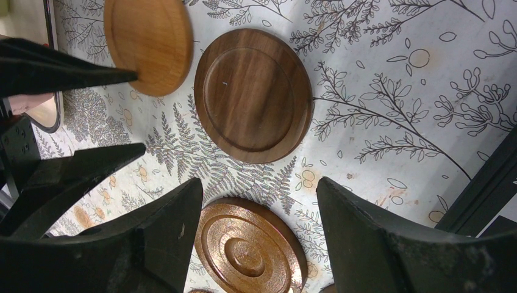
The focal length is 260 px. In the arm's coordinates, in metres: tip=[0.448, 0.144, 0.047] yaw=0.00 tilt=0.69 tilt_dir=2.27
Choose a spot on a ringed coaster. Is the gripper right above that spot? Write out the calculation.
Ringed coaster: at (252, 83)
Going straight down, the gripper lands at: (284, 159)
Error right in the picture ~ -0.025 m
Error up in the picture ~ 0.049 m
Picture right, in the arm's axes = (cos(yaw), sin(yaw)) = (cos(0.00), sin(0.00)) = (1.000, 0.000)
Picture up, in the arm's axes = (-sin(yaw), cos(yaw)) = (0.000, 1.000)
Move = error right * picture right + error up * picture up = -0.025 * (1.000, 0.000) + 0.049 * (0.000, 1.000) = (-0.025, 0.049) m
New position = tip + move = (0.448, 0.144) + (-0.025, 0.049) = (0.423, 0.193) m
Length of the move = sqrt((-0.025)**2 + 0.049**2) = 0.055 m
Lined up (within 0.02 m)? 0.055 >= 0.02, so no
